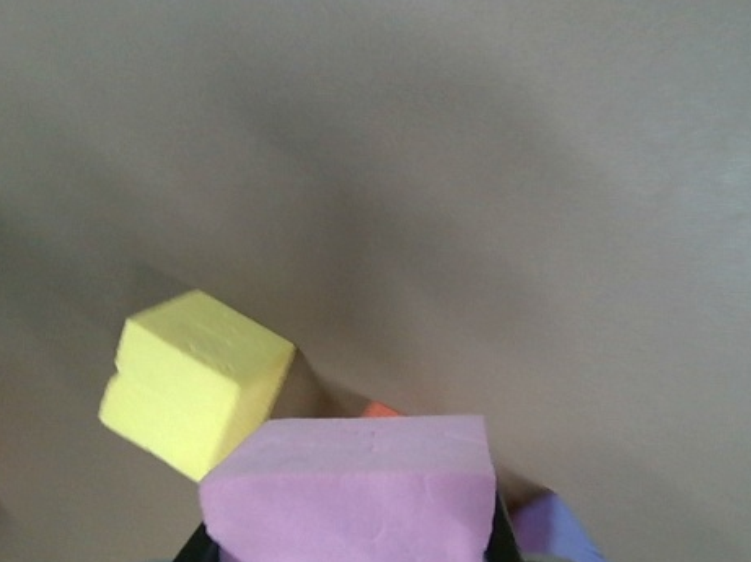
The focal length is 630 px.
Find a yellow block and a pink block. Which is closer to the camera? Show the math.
Yellow block: pixel (196, 383), depth ≈ 28.5 cm
Pink block: pixel (349, 522), depth ≈ 12.8 cm
Depths: 12.8 < 28.5
Closer to the camera: pink block
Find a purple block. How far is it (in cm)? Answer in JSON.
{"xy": [548, 528], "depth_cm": 28.8}
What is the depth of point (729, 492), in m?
0.292
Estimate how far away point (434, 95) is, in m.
0.287
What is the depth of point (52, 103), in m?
0.339
